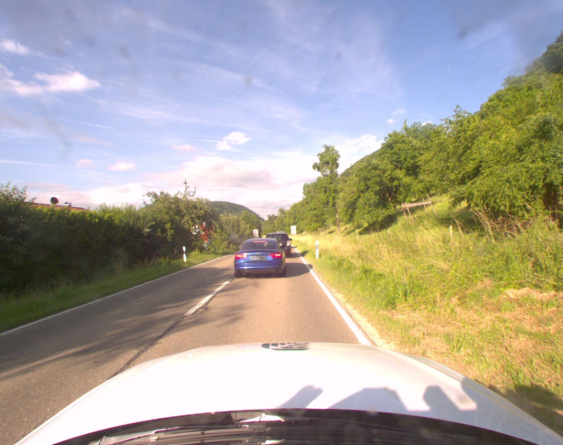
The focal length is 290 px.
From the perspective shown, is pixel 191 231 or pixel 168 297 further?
pixel 191 231

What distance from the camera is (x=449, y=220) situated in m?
18.5

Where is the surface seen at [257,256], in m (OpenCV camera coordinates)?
(-0.80, 1.14, 9.71)

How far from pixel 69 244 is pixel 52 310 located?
7.96 meters

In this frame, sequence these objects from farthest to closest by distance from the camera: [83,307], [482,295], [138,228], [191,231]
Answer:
[191,231]
[138,228]
[83,307]
[482,295]

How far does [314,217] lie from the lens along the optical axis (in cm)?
4254

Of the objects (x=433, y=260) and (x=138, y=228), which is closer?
(x=433, y=260)

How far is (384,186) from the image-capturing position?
27091mm

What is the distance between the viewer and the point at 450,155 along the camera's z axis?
12.3m

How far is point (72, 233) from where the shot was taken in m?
13.0

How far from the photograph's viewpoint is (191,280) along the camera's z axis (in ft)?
33.0

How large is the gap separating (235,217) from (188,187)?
71.4 ft

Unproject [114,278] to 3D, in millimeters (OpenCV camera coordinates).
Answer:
(-6843, 2265, 11821)

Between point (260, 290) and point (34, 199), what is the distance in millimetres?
9110

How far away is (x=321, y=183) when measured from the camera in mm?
29775

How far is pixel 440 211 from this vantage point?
20429 mm

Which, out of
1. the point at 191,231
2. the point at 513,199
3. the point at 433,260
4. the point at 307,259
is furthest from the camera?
the point at 191,231

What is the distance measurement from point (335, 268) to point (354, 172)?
1563 centimetres

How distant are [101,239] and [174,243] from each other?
19.1ft

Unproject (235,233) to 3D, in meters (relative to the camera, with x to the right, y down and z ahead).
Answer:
(-7.68, 1.76, 48.54)

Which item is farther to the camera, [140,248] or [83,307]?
[140,248]

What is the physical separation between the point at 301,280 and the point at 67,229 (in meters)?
11.0

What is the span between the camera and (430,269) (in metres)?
7.35
